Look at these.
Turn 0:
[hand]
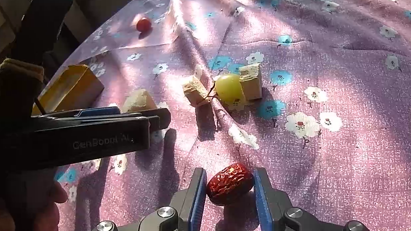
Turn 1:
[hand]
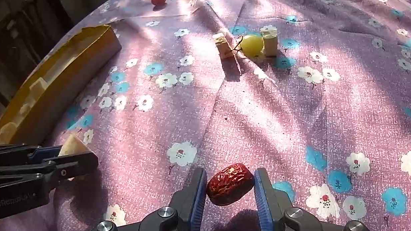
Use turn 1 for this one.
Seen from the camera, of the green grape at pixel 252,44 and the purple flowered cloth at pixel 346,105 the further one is the green grape.
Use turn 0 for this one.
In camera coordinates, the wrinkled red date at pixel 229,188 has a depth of 4.4 in.
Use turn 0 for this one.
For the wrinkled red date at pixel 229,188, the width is 0.8 in.
